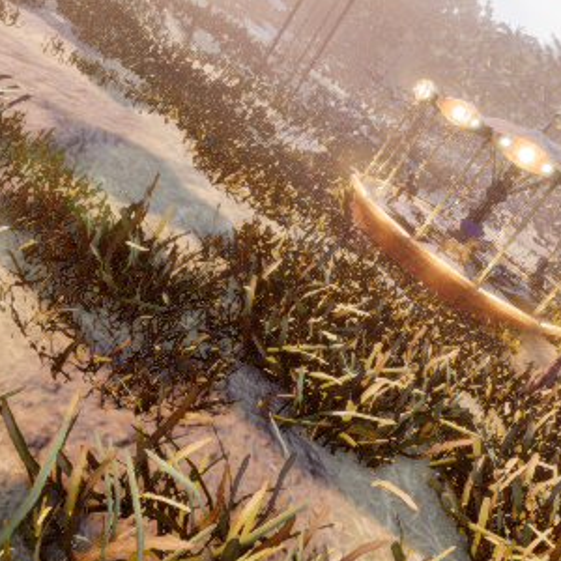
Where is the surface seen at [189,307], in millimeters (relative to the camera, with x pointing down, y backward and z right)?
(246, -6726, -1008)

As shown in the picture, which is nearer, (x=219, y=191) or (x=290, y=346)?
(x=290, y=346)

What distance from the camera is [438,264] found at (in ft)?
53.3

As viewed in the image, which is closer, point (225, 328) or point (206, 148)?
point (225, 328)

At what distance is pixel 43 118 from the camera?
9291 millimetres

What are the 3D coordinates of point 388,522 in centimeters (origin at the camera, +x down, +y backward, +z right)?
(225, -646, 102)

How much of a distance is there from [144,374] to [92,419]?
2.13ft

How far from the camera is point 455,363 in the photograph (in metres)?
10.3

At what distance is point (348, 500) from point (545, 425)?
193 inches

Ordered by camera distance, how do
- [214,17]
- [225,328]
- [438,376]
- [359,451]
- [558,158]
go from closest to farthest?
1. [359,451]
2. [225,328]
3. [438,376]
4. [558,158]
5. [214,17]

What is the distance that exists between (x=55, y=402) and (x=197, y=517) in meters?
1.43

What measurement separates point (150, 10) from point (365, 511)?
27486 millimetres

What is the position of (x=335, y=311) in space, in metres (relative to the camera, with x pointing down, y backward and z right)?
(0.36, -8.75, 0.76)

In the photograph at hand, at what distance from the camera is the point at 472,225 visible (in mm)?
19160

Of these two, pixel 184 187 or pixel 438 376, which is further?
pixel 184 187

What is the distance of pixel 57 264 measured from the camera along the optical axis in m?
6.50

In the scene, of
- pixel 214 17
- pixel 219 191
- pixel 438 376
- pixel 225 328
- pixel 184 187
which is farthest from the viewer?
pixel 214 17

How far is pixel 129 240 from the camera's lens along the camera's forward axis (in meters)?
6.91

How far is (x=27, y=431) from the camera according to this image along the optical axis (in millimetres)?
4708

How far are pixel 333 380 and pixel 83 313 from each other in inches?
108

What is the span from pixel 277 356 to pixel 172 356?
1.29m

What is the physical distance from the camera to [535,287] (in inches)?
798

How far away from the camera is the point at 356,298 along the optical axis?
10.7m
